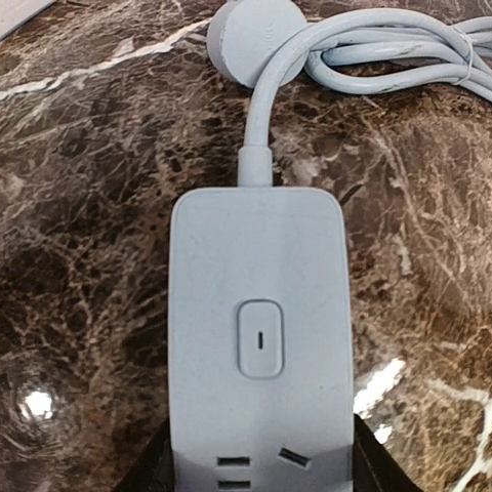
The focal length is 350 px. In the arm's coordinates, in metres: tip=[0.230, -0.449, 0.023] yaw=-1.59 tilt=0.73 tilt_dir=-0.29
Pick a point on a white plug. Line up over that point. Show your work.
White plug: at (249, 30)
Going straight down, the gripper lands at: (268, 433)
Error right in the picture ≈ -0.010 m
Error up in the picture ≈ 0.127 m
Picture right, in the arm's axes = (cos(yaw), sin(yaw)) = (cos(-1.59), sin(-1.59)) = (-0.019, -1.000)
Picture up, in the arm's axes = (-sin(yaw), cos(yaw)) = (1.000, -0.019)
Move = error right × picture right + error up × picture up = -0.010 × (-0.019, -1.000) + 0.127 × (1.000, -0.019) = (0.127, 0.008) m
Goal = tip + move = (0.230, -0.449) + (0.127, 0.008) = (0.357, -0.441) m
Distance to move = √(0.127² + 0.008²) = 0.127 m
Lined up already (within 0.02 m)? 0.127 ≥ 0.02, so no
